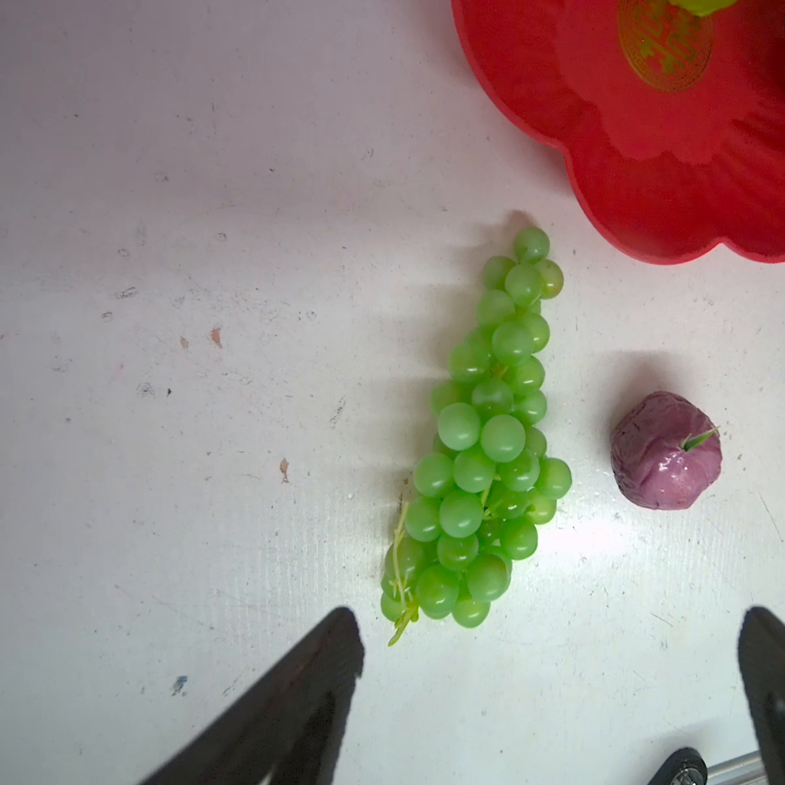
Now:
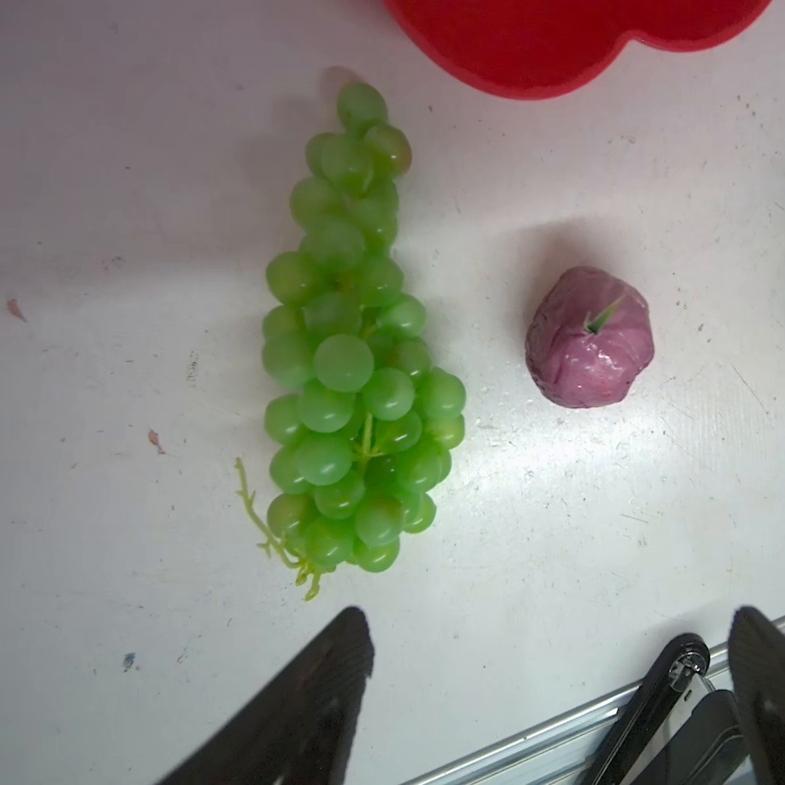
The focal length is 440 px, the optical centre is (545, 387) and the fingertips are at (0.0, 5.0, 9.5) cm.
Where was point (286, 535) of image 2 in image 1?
[404, 578]
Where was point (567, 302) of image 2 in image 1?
[661, 420]
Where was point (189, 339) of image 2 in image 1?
[343, 388]
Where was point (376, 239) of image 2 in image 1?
[533, 344]
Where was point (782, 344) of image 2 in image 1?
out of view
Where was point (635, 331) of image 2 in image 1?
[712, 454]
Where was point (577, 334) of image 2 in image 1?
[672, 448]
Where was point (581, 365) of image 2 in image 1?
[668, 473]
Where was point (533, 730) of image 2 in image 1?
out of view
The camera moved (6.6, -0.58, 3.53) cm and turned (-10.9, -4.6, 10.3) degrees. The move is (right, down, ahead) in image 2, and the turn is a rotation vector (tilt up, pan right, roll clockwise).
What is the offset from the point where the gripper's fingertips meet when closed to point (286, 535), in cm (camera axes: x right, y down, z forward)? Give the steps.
In image 1: (404, 578)
Lens distortion: small
Corrected for the turn = (404, 578) rotated by (10.9, 4.6, -10.3) degrees = (476, 500)
Disparity in x = 476 - 286 = 190 px
Pixels from centre = 476 - 545 = -69 px
Depth = (focal length * move right - pixels from centre * move ahead) / disparity = (440 * 6.6 - (-69) * 3.53) / 190 = (2904 - (-243.57)) / 190 = 3147.57 / 190 = 16.6 cm
Right of the camera: about -9.8 cm
Down from the camera: about 5.2 cm
Offset = (right, down, depth) - fingertips = (-9.8, 5.2, 16.6) - (0.0, 5.0, 9.5) = (-9.8, 0.2, 7.1) cm
Between the fingers? no
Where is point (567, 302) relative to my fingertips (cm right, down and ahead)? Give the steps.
In image 1: (661, 420)
Lens distortion: small
Corrected for the turn = (661, 420) rotated by (10.9, 4.6, -10.3) degrees = (697, 311)
Disparity in x = 697 - 567 = 130 px
Pixels from centre = 697 - 545 = 152 px
Depth = (focal length * move right - pixels from centre * move ahead) / disparity = (440 * 6.6 - 152 * 3.53) / 130 = (2904 - 536.56) / 130 = 2367.44 / 130 = 18.2 cm
Right of the camera: about 0.9 cm
Down from the camera: about -3.3 cm
Offset = (right, down, depth) - fingertips = (0.9, -3.3, 18.2) - (0.0, 5.0, 9.5) = (0.9, -8.3, 8.7) cm
Between the fingers? no
